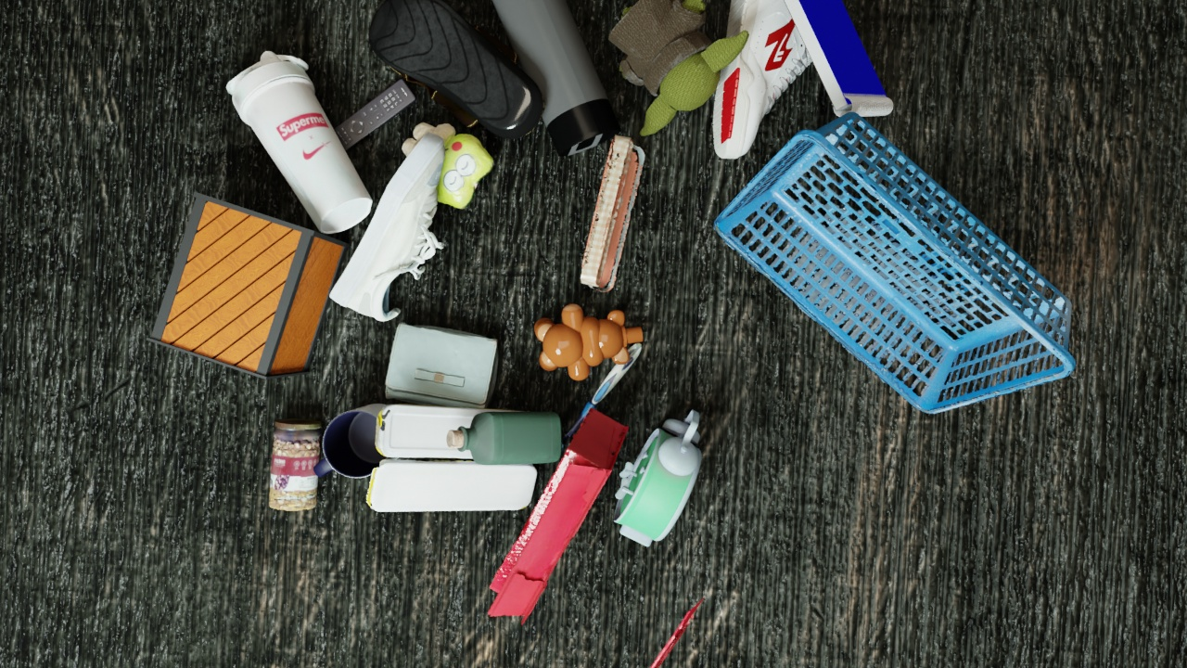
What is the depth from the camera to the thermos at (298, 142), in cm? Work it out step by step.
Opposite edges: (263, 53), (350, 228)
Real span across the line of sight ≈ 23.5 cm
Apparent span = √((350 - 263)² + (228 - 53)²) = 195 px
Focal length ≈ 850 px
Depth = focal length × real span / apparent span = 850 × 23.5 / 195 = 102.4 cm
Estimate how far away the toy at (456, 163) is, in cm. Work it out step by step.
Opposite edges: (404, 141), (476, 188)
Real span across the line of sight ≈ 10.5 cm
Apparent span = √((476 - 404)² + (188 - 141)²) = 86 px
Depth = focal length × real span / apparent span = 850 × 10.5 / 86 = 103.8 cm
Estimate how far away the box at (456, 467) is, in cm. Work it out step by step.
Opposite edges: (371, 472), (536, 472)
Real span across the line of sight ≈ 19.5 cm
Apparent span = 536 - 371 = 165 px
Depth = focal length × real span / apparent span = 850 × 19.5 / 165 = 100.5 cm
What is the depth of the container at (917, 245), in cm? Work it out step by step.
Opposite edges: (792, 138), (1063, 378)
Real span across the line of sight ≈ 40.7 cm
Apparent span = √((1063 - 792)² + (378 - 138)²) = 362 px
Depth = focal length × real span / apparent span = 850 × 40.7 / 362 = 95.6 cm
